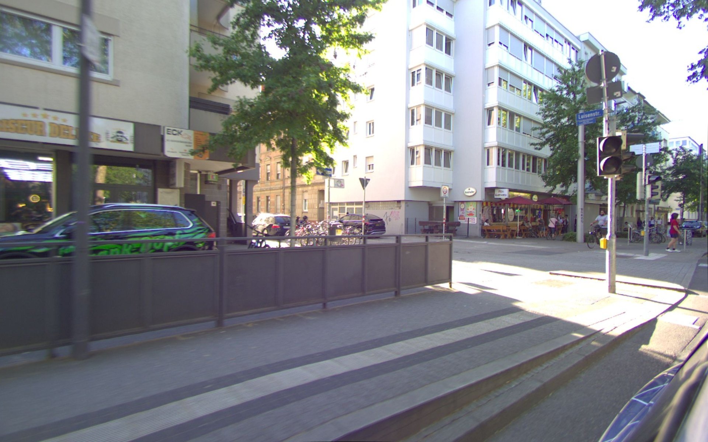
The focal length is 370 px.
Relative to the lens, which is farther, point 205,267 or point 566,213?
point 566,213

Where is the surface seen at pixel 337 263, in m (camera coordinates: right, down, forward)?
(-0.15, 0.62, 5.01)

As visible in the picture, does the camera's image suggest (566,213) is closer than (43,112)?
No

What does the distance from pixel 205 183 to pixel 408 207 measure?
14597mm

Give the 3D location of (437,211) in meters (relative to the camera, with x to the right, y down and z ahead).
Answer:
(6.44, -0.35, 26.84)

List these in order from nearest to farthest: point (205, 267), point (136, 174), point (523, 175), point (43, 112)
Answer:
point (205, 267) < point (43, 112) < point (136, 174) < point (523, 175)

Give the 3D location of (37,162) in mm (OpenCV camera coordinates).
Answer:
(-10275, -1716, 12046)

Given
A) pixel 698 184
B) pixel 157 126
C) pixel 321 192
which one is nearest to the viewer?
pixel 157 126

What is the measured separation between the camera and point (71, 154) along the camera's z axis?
1032 centimetres

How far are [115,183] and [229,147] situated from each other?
410 cm

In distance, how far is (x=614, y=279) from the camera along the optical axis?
8.55 metres

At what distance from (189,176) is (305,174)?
534 cm

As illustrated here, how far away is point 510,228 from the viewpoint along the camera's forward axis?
25.3m

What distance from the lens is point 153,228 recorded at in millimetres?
7518

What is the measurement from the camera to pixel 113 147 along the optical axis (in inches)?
365

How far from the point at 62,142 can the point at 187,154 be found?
281 cm

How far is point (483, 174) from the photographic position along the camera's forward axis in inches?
995

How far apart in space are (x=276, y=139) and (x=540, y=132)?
24.8 meters

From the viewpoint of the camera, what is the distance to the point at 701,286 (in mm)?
8131

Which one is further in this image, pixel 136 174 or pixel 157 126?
pixel 136 174

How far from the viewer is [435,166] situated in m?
25.8

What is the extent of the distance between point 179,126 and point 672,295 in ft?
40.0

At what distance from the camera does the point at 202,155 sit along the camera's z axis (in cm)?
1075
